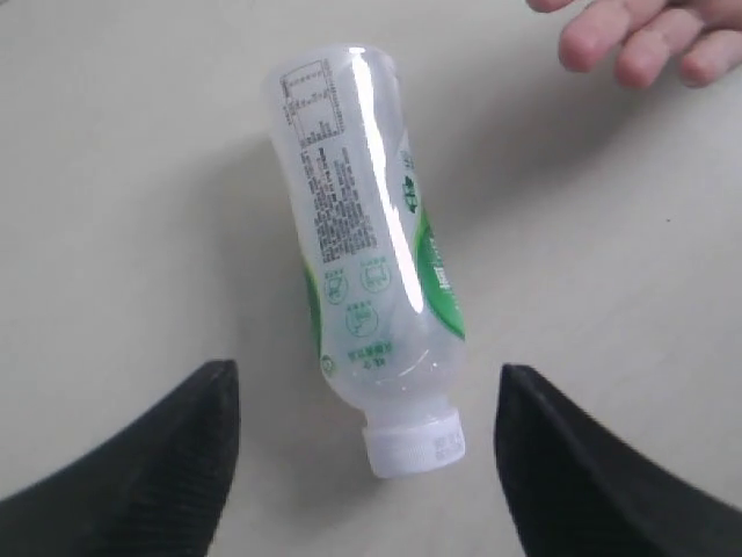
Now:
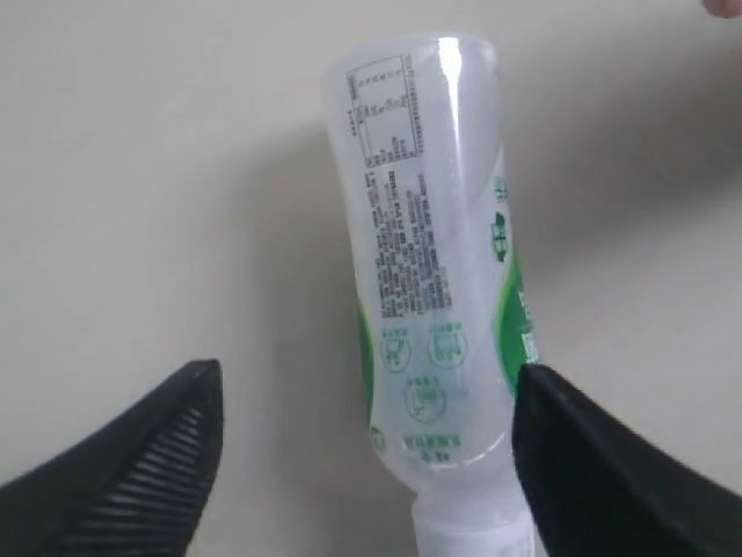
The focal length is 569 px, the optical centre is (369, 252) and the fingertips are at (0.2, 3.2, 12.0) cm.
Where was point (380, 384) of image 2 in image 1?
[326, 317]
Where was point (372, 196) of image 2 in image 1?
[308, 170]
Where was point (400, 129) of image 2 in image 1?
[325, 115]
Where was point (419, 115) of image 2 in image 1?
[338, 103]
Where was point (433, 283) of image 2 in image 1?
[361, 229]
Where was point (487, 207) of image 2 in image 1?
[397, 171]
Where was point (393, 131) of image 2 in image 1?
[319, 117]
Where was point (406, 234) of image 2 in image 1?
[336, 194]
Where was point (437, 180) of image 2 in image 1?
[357, 151]
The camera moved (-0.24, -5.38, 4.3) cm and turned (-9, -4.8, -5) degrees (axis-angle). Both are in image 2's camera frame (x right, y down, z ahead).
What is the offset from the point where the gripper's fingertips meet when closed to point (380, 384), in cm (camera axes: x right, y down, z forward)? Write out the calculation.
In image 1: (326, 317)
Lens distortion: small
With the camera's turn undone = (326, 317) rotated by (9, 4.8, 5) degrees = (372, 225)
Shift in y = 225 − 384 = -159 px
Pixels from centre = 225 − 252 = -27 px
Depth = (focal length × move down − pixels from centre × move ahead) / shift = (569 × (-5.38) − (-27) × 4.3) / (-159) = (-3061.22 − (-116.1)) / (-159) = -2945.12 / (-159) = 18.5 cm
Right of the camera = (x − centre x) × depth / focal length = (380 − 369) × 18.5 / 569 = 0.4 cm
Down from the camera = (y − centre y) × depth / focal length = (384 − 252) × 18.5 / 569 = 4.3 cm
Offset = (right, down, depth) − fingertips = (0.4, 4.3, 18.5) − (0.2, 3.2, 12.0) = (0.2, 1.1, 6.5) cm
Between the fingers? no
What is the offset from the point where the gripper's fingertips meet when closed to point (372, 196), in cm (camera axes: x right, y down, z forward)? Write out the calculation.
In image 1: (308, 170)
Lens distortion: small
With the camera's turn undone = (308, 170) rotated by (9, 4.8, 5) degrees = (366, 73)
Shift in y = 73 − 196 = -123 px
Pixels from centre = 73 − 252 = -179 px
Depth = (focal length × move down − pixels from centre × move ahead) / shift = (569 × (-5.38) − (-179) × 4.3) / (-123) = (-3061.22 − (-769.7)) / (-123) = -2291.52 / (-123) = 18.6 cm
Right of the camera = (x − centre x) × depth / focal length = (372 − 369) × 18.6 / 569 = 0.1 cm
Down from the camera = (y − centre y) × depth / focal length = (196 − 252) × 18.6 / 569 = -1.8 cm
Offset = (right, down, depth) − fingertips = (0.1, -1.8, 18.6) − (0.2, 3.2, 12.0) = (-0.1, -5.0, 6.6) cm
Between the fingers? no
